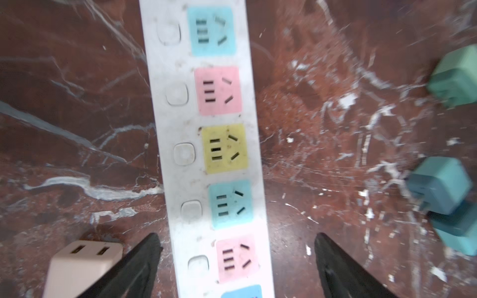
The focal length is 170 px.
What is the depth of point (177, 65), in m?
0.124
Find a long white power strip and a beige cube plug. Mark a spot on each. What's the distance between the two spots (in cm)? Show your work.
Long white power strip: pixel (196, 33), depth ~ 12.5 cm
Beige cube plug: pixel (85, 260), depth ~ 12.5 cm
Difference in the image plane ~ 17.9 cm
Depth difference = 12.5 - 12.5 = 0.0 cm
Total distance = sqrt(difference in the image plane**2 + depth difference**2) = sqrt(17.9**2 + 0.0**2) = 17.9 cm
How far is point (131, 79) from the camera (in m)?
0.147
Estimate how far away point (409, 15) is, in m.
0.194
